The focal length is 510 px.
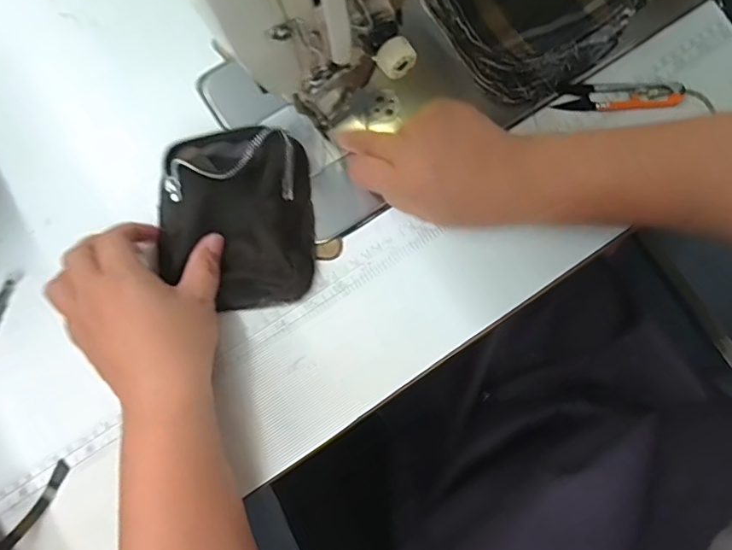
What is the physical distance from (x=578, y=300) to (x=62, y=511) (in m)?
0.474

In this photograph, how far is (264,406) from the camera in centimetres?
36.6

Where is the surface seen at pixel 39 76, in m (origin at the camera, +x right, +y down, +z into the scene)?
(-0.268, -0.164, 0.459)

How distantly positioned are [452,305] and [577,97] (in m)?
0.194

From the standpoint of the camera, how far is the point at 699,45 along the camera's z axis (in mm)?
393

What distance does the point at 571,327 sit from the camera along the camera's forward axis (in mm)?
513

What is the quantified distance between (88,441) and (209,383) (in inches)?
4.34

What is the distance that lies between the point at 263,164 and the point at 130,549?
0.844ft

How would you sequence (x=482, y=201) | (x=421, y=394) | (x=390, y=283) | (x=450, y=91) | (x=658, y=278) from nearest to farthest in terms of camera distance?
(x=482, y=201)
(x=390, y=283)
(x=450, y=91)
(x=421, y=394)
(x=658, y=278)

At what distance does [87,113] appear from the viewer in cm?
44.8

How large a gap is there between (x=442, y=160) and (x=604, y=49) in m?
0.178

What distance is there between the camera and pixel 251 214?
1.242ft

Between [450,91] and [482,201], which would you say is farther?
[450,91]

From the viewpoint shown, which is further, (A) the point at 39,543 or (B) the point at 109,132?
(B) the point at 109,132

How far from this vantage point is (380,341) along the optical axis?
364 millimetres

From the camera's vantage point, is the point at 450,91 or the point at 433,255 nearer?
the point at 433,255

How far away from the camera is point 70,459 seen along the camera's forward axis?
0.373m

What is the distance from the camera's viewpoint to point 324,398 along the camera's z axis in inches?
14.39

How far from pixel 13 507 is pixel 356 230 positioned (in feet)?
0.993

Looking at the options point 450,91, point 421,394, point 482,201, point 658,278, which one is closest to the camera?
point 482,201

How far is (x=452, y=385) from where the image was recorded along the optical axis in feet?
1.609

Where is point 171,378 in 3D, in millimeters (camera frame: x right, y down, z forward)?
(-119, 65, 328)

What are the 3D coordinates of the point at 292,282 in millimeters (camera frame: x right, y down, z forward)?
(-51, 6, 374)
